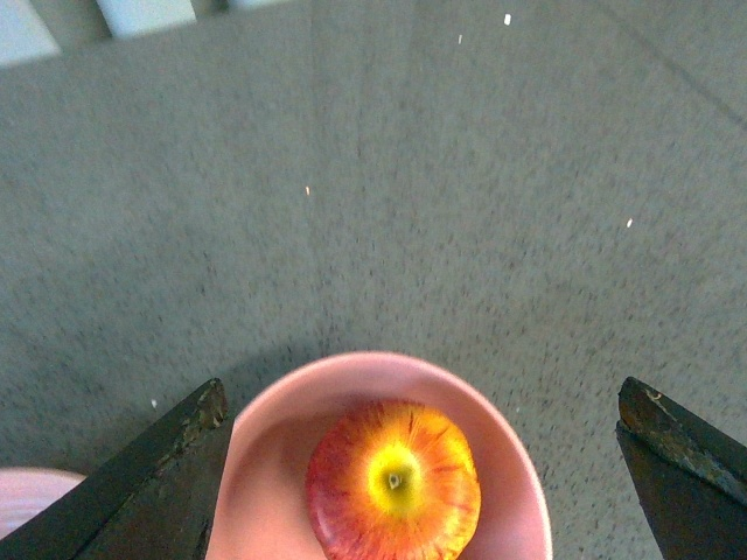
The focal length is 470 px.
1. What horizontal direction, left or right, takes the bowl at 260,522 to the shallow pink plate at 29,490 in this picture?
left
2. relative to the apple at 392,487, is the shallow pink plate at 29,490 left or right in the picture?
left
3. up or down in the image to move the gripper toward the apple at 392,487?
down
